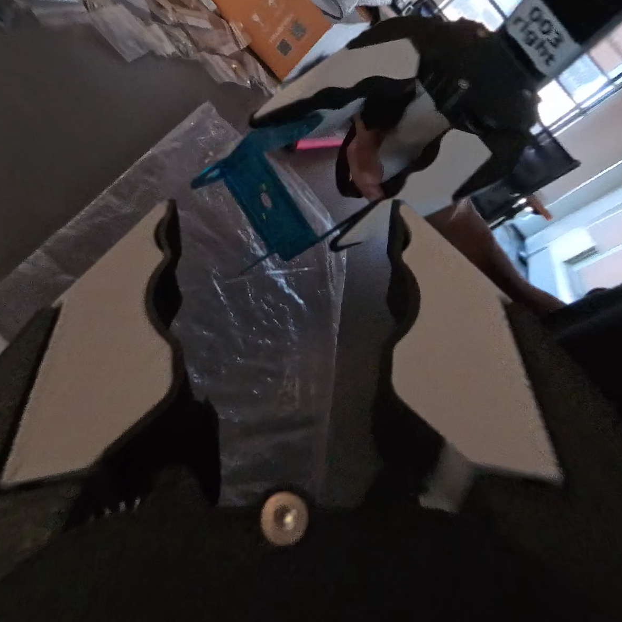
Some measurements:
Question: Would the spot at pixel (29, 198) be more than 370 mm from the camera in this shot?
A: No
B: Yes
Answer: A: No

Question: How far away from the viewer does the spot at pixel (124, 120) sit?
A: 145 mm
B: 250 mm
C: 49 mm
D: 84 mm
Answer: B: 250 mm

Question: Is the spot at pixel (79, 130) further back in the scene than the spot at pixel (174, 109)?
A: No
B: Yes
Answer: A: No

Question: What's the distance from my viewpoint to the spot at pixel (72, 447)?
A: 66 mm
B: 16 mm
C: 8 mm
D: 32 mm
Answer: A: 66 mm

